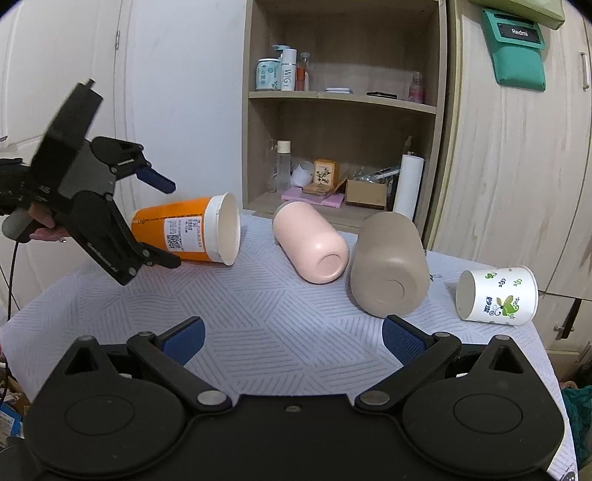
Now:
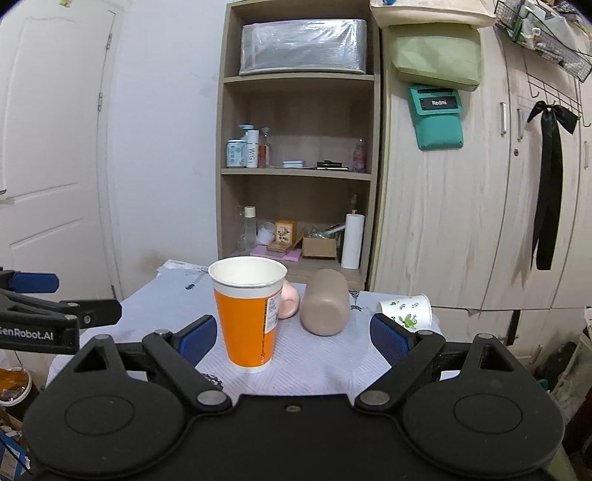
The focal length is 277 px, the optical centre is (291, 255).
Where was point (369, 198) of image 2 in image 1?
[433, 136]
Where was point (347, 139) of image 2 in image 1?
[401, 72]
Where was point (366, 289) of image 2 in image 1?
[425, 248]
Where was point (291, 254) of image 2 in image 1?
[331, 198]
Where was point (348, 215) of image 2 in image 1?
[404, 156]
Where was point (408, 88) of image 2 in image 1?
[482, 11]
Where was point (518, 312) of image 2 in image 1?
[579, 301]
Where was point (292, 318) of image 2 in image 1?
[336, 282]
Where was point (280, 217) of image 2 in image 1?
[320, 156]
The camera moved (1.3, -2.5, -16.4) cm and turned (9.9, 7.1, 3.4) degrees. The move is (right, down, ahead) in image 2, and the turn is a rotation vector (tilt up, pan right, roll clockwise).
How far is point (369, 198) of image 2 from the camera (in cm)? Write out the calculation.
Same point in image 1: (433, 136)
Lens distortion: too large to triangulate
Estimated depth ≈ 75.1 cm
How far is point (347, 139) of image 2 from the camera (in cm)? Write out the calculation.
Same point in image 1: (401, 72)
Lens distortion: too large to triangulate
Estimated depth ≈ 95.2 cm
